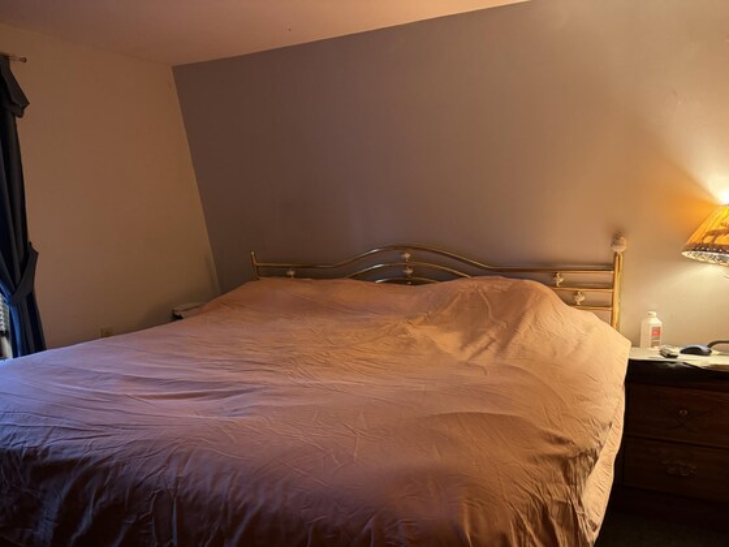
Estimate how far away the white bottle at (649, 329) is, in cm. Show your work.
Endpoints: (652, 310), (650, 348)
Physical span ≈ 16.7 cm
Apparent span = sqrt((652 - 650)^2 + (348 - 310)^2) = 38 px
Focal length ≈ 590 px
Distance from the camera = focal length * physical span / apparent span = 590 * 16.7 / 38 = 259.3 cm
